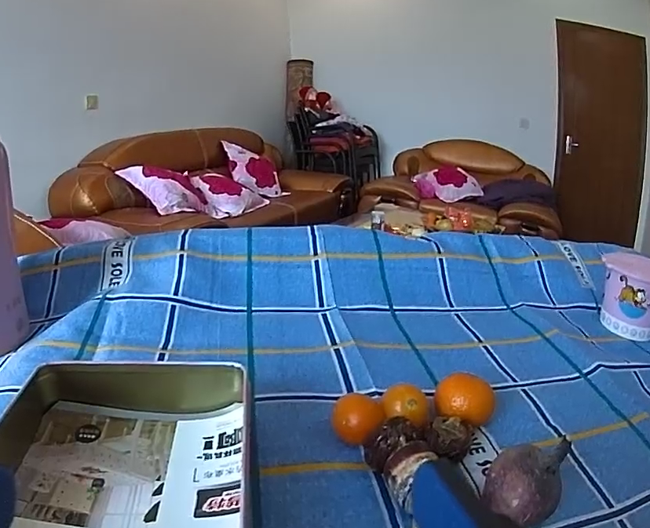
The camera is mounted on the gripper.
pixel of the purple fruit - (526,482)
the blue checked tablecloth at (303,301) depth value - 0.5 metres.
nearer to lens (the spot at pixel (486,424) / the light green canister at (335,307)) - No light green canister in view.
